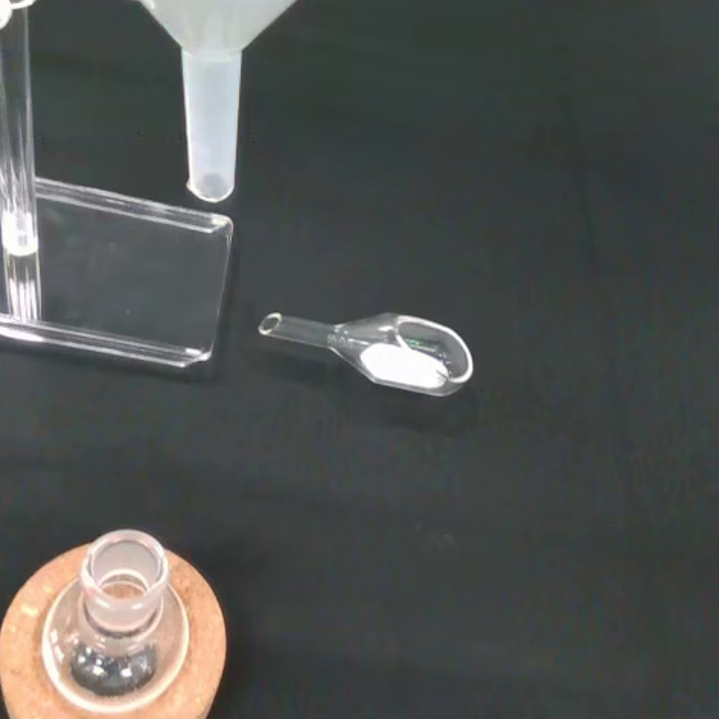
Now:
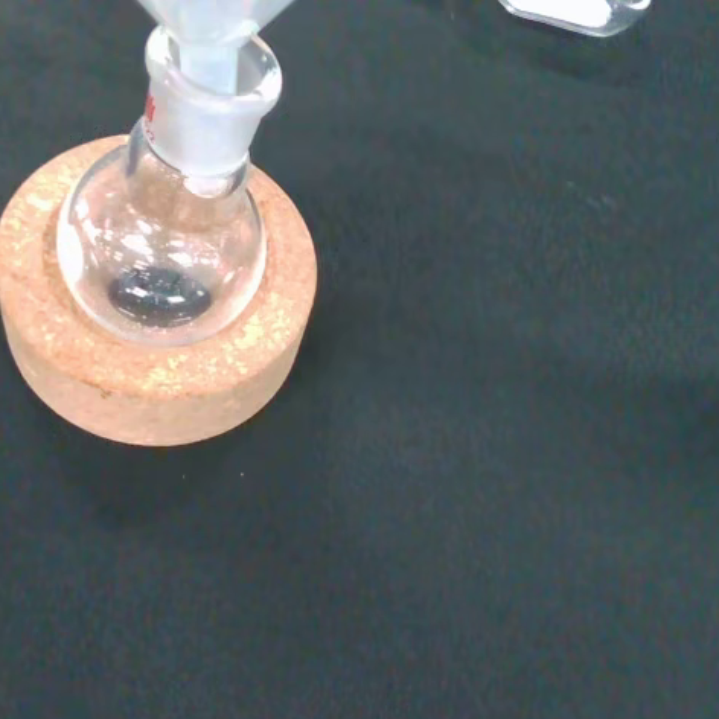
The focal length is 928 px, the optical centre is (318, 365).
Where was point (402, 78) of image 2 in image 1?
[294, 447]
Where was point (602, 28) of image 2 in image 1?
[440, 389]
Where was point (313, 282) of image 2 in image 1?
[223, 651]
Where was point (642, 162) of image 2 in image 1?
[472, 501]
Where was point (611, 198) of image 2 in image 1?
[449, 535]
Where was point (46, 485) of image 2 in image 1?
out of view
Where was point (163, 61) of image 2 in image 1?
[117, 569]
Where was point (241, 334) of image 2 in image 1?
[172, 702]
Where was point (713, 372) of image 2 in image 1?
[524, 676]
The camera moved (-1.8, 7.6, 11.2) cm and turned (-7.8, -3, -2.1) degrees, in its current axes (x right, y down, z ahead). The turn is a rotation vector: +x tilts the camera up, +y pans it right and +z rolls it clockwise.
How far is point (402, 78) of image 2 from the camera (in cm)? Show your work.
Same point in image 1: (294, 447)
Lens distortion: small
Corrected for the turn = (294, 447) rotated by (7.8, 3, 2.1) degrees = (342, 320)
Shift in y = 320 − 78 = 242 px
Pixels from centre = 320 − 365 = -45 px
Depth = (focal length × move down − pixels from centre × move ahead) / shift = (928 × 7.6 − (-45) × 11.2) / 242 = (7052.8 − (-504)) / 242 = 7556.8 / 242 = 31.2 cm
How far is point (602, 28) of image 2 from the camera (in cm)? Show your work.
Same point in image 1: (440, 389)
Lens distortion: small
Corrected for the turn = (440, 389) rotated by (7.8, 3, 2.1) degrees = (492, 267)
Shift in y = 267 − 28 = 239 px
Pixels from centre = 267 − 365 = -98 px
Depth = (focal length × move down − pixels from centre × move ahead) / shift = (928 × 7.6 − (-98) × 11.2) / 239 = (7052.8 − (-1097.6)) / 239 = 8150.4 / 239 = 34.1 cm
